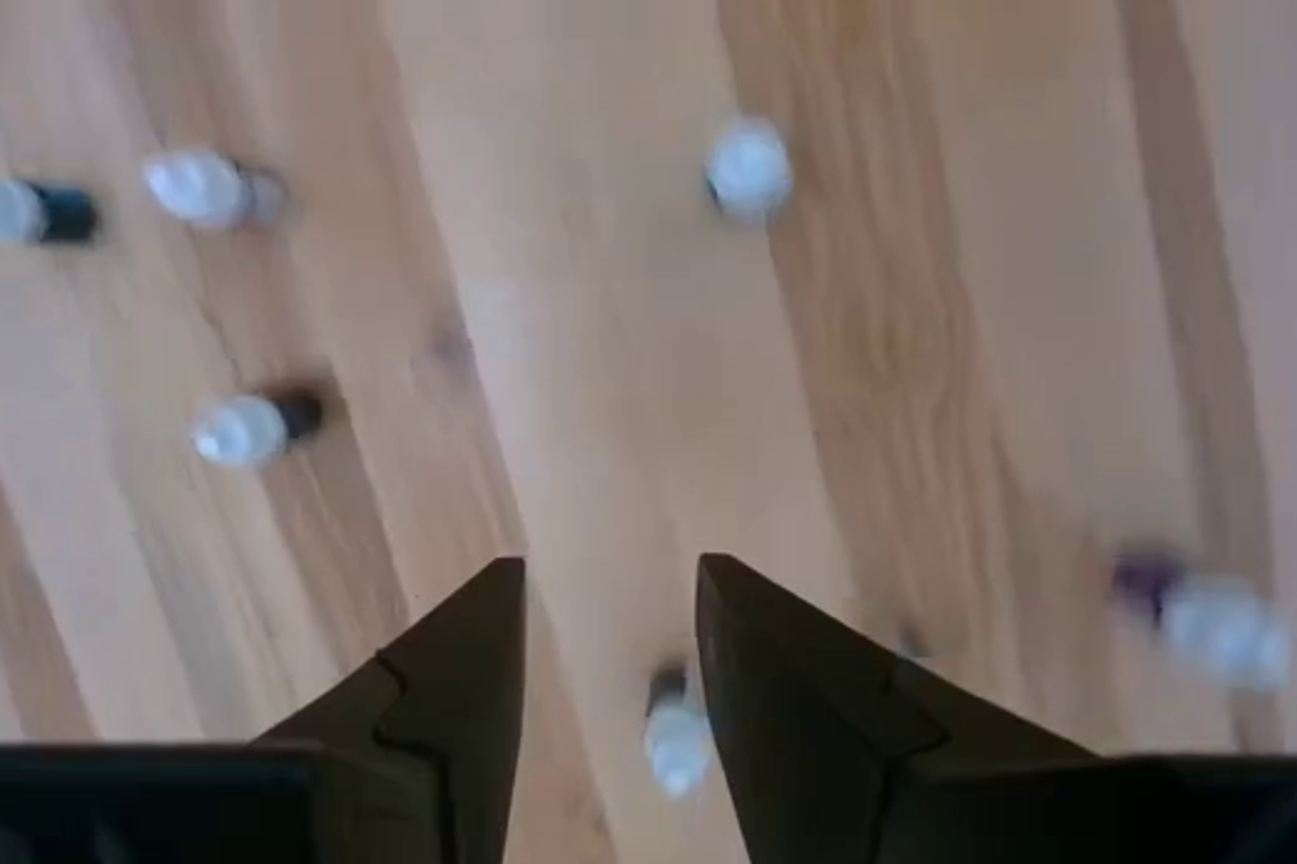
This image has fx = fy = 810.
From the camera's view, which side of the white cap near (750, 170) should I push, right or left, to slide it away from the small white-capped bottle near (215, 195)?
=> left
Is it accurate to tell a viewer of this photo that the small white-capped bottle near (215, 195) sits on the right side of the white cap near (750, 170)?
=> no
